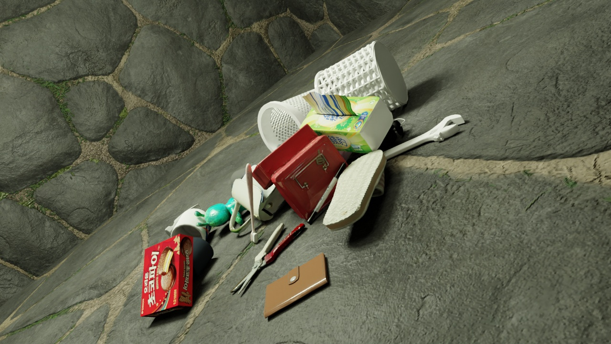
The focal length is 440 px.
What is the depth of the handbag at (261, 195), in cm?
109.6
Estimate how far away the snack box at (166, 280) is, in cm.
96.8
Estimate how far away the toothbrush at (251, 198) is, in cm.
98.1
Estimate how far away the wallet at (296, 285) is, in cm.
72.6
